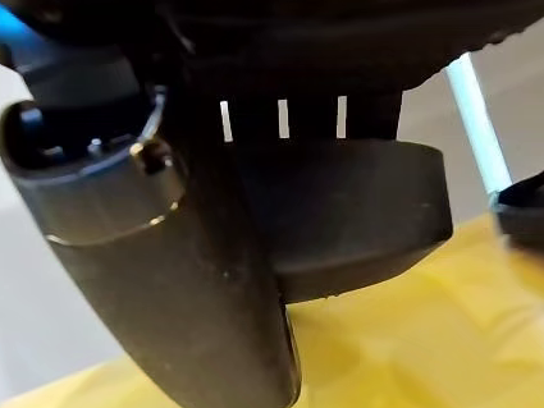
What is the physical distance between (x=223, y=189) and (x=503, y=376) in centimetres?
12.9

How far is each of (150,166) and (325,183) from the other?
0.041 m

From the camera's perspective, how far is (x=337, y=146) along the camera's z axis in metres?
0.086

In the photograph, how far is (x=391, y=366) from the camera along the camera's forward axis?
16.2cm

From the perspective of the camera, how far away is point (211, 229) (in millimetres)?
63

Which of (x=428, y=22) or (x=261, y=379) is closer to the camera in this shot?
(x=428, y=22)

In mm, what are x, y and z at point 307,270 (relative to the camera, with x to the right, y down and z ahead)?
(7, 14, 80)

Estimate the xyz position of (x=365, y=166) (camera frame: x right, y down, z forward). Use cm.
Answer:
(2.0, -0.8, 8.6)

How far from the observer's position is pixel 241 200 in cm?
7.3

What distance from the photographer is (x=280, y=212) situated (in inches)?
3.22

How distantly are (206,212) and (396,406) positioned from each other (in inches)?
4.83

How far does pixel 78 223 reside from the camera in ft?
0.172

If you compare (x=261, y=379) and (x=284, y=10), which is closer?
(x=284, y=10)

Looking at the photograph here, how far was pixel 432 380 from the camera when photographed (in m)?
0.143

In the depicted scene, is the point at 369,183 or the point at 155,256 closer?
the point at 155,256

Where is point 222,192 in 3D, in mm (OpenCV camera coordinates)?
(-9, -2, 67)

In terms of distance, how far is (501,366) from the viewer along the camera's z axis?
0.137 meters

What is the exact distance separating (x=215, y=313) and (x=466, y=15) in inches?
2.30

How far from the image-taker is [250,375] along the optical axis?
0.246 ft

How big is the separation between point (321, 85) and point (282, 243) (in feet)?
0.103
